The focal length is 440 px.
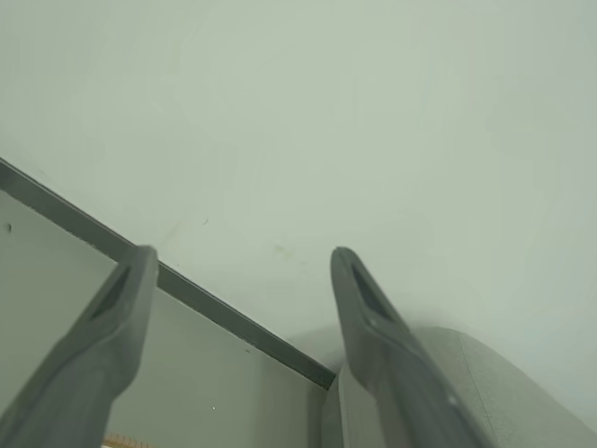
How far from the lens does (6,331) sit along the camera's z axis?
19.59 inches

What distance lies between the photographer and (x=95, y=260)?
0.676 m

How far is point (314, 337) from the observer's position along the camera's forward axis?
826 mm

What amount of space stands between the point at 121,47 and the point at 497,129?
492 mm

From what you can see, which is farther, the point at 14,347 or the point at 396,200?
the point at 396,200

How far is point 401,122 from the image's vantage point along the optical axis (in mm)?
600

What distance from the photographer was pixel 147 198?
0.646 metres

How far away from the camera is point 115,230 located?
0.676 metres

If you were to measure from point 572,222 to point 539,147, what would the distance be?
144mm

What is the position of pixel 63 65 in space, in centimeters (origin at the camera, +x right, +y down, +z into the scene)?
(-30.0, -20.5, 53.2)

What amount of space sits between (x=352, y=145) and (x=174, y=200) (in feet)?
0.888

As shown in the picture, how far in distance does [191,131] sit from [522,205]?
48.4cm

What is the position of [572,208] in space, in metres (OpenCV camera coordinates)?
(0.391, -0.022, 0.678)

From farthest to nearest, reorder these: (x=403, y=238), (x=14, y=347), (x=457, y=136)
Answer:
(x=403, y=238), (x=457, y=136), (x=14, y=347)

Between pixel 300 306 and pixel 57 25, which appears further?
pixel 300 306

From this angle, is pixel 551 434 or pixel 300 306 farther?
pixel 300 306

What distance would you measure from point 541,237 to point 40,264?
75.1 centimetres

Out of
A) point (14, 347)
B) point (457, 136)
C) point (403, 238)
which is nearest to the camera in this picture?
point (14, 347)

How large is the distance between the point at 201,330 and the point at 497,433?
46.9 centimetres

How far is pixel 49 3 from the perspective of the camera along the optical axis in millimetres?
492

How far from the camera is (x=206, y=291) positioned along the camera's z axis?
0.755 metres

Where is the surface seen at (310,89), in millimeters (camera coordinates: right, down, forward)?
(14, -170, 570)

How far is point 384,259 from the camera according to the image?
72.2 cm
